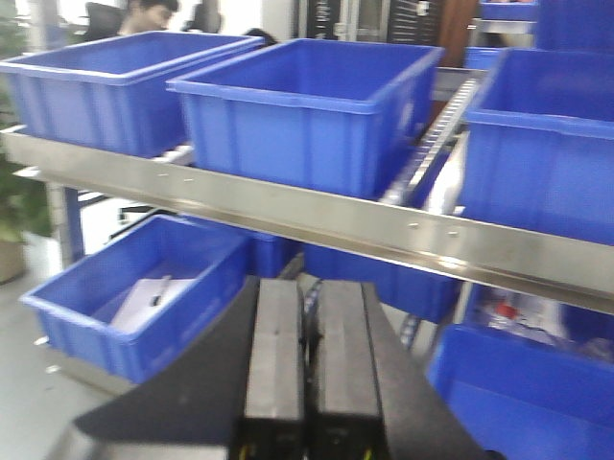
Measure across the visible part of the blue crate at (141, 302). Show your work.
Real size ≈ 57.6 cm
Opposite edges: (61, 351), (246, 239)
Apparent size = √((246 - 61)² + (351 - 239)²) = 216 px
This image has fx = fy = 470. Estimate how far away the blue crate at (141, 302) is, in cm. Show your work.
Distance = focal length · real size / apparent size = 470 · 57.6 / 216 = 125.3 cm
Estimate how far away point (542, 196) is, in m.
0.633
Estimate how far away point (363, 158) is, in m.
0.729
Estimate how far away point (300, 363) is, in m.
0.088
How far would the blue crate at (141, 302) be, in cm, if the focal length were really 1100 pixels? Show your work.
Distance = focal length · real size / apparent size = 1100 · 57.6 / 216 = 293.3 cm
